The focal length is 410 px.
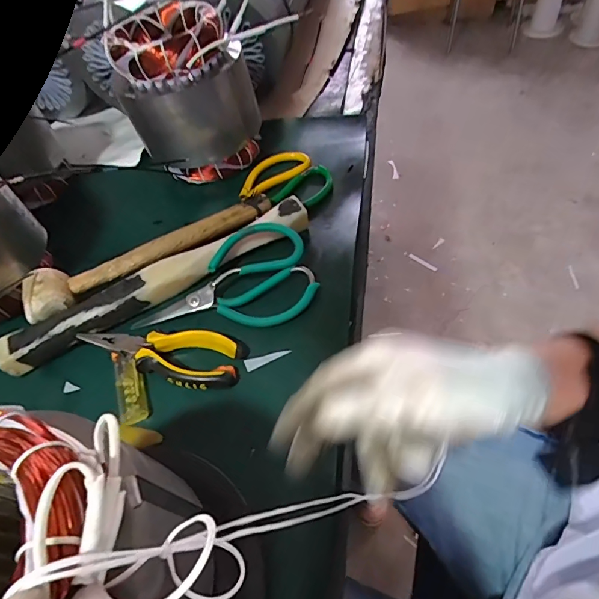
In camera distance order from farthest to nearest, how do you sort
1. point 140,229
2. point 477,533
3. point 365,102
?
point 365,102 → point 140,229 → point 477,533

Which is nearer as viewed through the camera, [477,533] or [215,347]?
[215,347]

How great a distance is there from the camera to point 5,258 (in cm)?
44.2

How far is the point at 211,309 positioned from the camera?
41.7 centimetres

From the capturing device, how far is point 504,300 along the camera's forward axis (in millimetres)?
1307

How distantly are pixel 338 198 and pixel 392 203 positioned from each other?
51.82 inches

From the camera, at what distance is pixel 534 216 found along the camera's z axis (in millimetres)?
1451

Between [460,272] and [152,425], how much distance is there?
4.277 feet

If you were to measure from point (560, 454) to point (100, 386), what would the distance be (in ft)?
1.243

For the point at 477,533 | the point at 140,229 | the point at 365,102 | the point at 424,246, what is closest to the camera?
the point at 477,533

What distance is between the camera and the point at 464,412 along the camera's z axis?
9.84 inches

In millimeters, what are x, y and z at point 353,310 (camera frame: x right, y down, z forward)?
(53, 10, 395)

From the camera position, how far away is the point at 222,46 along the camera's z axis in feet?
1.518

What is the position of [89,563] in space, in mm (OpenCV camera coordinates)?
(-74, 93, 151)

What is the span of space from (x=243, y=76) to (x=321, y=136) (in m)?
0.138

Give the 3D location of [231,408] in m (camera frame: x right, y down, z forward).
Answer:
(-0.058, 0.093, 0.357)

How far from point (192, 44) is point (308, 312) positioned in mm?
297

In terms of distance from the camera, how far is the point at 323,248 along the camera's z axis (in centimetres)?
45.1

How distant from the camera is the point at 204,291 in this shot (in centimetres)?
42.3

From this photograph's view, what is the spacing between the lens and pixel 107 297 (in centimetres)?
41.7

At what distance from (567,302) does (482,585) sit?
1.173 meters

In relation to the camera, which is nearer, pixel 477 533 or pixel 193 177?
pixel 477 533

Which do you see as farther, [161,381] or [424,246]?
[424,246]
